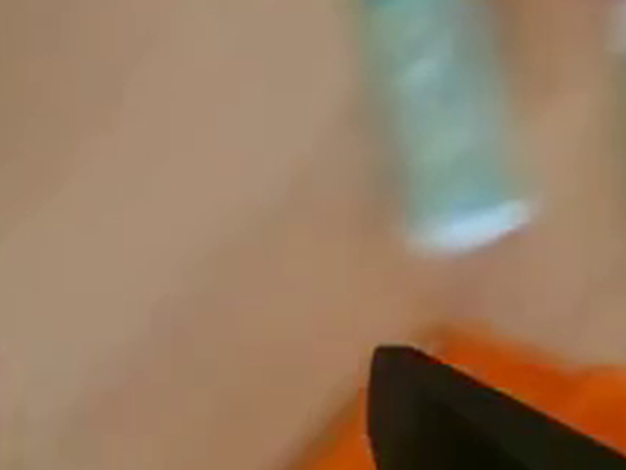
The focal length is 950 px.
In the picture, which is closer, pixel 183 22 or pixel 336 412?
pixel 183 22

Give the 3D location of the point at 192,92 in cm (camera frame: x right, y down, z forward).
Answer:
(-2.7, -3.2, 21.1)

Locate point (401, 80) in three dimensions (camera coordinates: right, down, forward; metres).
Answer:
(0.019, -0.036, 0.235)

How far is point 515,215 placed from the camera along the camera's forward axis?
0.257m

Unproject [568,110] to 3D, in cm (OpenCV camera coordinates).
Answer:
(6.4, -3.3, 27.0)

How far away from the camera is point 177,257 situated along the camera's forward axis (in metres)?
0.223

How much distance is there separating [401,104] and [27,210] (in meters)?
0.094

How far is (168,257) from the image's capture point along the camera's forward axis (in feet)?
0.727

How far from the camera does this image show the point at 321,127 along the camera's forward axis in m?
0.232

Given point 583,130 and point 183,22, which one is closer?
point 183,22

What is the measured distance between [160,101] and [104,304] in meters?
0.049

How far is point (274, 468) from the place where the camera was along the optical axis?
10.25 inches

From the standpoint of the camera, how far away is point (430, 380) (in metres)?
0.100

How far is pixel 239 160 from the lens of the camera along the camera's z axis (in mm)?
223

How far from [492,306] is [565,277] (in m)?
0.025

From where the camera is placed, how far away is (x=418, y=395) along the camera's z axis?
3.85 inches

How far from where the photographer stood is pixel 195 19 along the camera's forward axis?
0.673ft

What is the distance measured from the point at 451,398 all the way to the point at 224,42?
13.3cm

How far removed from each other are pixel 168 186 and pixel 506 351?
0.338 ft

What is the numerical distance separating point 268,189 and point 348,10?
0.045m
